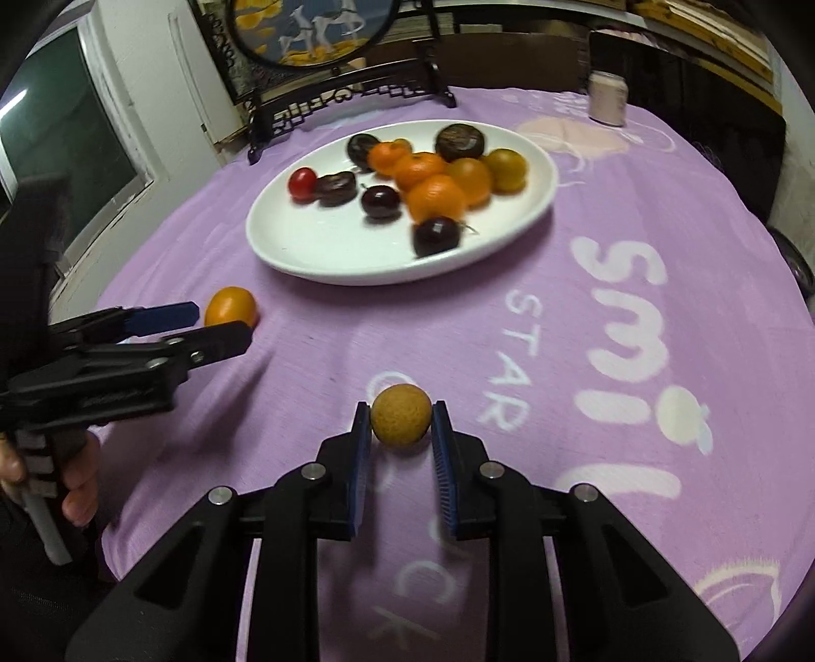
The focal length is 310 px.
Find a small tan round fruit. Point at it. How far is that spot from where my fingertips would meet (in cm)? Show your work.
Where the fingertips would meet: at (405, 418), depth ≈ 12.9 cm
Small tan round fruit: at (400, 412), depth ≈ 11.2 cm
Ahead = object depth - fingertip depth = 11.2 - 12.9 = -1.7 cm
Right of the fingertips ≈ -0.2 cm
Down from the fingertips ≈ -0.7 cm
Total distance = √(ahead² + right² + down²) = √((-1.7)² + (-0.2)² + (-0.7)²) = 1.8 cm
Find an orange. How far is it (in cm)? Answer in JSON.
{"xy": [437, 196], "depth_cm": 18.2}
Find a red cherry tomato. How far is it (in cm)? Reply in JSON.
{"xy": [304, 177], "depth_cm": 25.5}
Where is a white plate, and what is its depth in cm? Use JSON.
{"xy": [324, 244], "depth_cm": 22.7}
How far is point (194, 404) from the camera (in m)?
0.168
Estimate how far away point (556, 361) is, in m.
0.144
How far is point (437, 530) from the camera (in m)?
0.109
